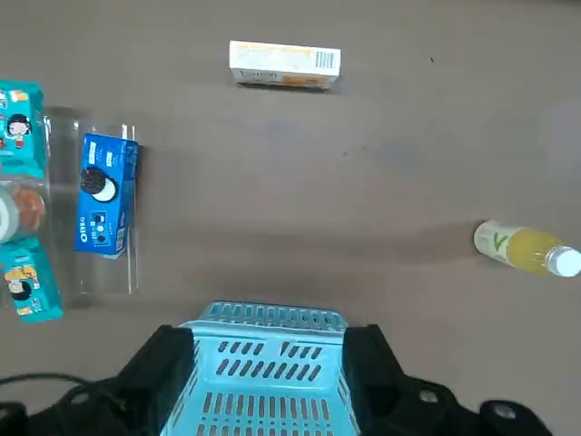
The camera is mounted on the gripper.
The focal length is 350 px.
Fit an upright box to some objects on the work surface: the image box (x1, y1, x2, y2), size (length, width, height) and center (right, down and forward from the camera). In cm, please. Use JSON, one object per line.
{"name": "white small box", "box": [230, 41, 340, 89], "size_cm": [15.4, 4.3, 9.6], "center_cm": [-1.0, -22.7, 53.8]}

